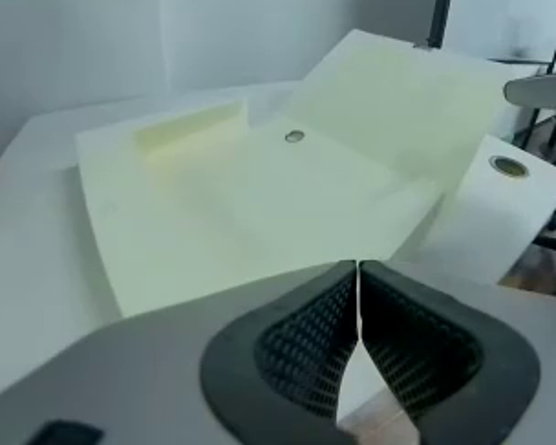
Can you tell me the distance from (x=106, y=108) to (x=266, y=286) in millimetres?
555

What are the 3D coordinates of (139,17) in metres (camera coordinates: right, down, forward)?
(-0.286, -0.352, 0.418)

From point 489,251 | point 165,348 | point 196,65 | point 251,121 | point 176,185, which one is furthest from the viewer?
point 196,65

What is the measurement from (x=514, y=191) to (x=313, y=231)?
272mm

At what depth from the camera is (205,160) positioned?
13.86 inches

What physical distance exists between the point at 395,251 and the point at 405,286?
16.4cm

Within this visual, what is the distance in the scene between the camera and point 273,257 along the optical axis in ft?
0.802

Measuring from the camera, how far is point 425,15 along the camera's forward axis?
75.3 cm

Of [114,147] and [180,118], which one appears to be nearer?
[114,147]

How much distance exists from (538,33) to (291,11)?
1.141 metres

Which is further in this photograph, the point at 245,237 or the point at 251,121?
the point at 251,121

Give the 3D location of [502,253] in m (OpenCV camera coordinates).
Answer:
(0.209, 0.046, 0.220)

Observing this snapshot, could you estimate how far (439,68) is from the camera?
0.309 metres

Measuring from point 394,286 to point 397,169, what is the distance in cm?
28.0

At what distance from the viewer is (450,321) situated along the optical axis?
6.6 centimetres

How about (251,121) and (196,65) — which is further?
(196,65)

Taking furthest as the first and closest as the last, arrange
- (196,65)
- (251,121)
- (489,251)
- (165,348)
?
1. (196,65)
2. (251,121)
3. (489,251)
4. (165,348)

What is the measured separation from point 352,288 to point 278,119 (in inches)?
15.40

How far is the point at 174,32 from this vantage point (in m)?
0.588

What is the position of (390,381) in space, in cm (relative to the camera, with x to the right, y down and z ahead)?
(3.9, 6.5, 10.3)

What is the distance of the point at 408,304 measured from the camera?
82 mm

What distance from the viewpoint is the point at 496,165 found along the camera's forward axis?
1.054 ft

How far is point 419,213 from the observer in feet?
0.894
